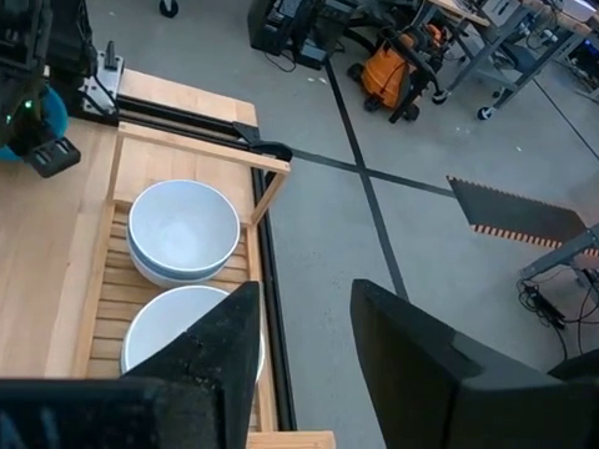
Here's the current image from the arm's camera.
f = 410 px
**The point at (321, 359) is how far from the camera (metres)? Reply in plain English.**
The depth is 1.60 m.

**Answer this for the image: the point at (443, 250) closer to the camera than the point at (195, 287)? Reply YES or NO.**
NO.

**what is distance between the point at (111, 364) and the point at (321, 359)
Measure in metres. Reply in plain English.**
Around 1.22 m.

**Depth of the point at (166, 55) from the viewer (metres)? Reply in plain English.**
About 2.39 m from the camera.

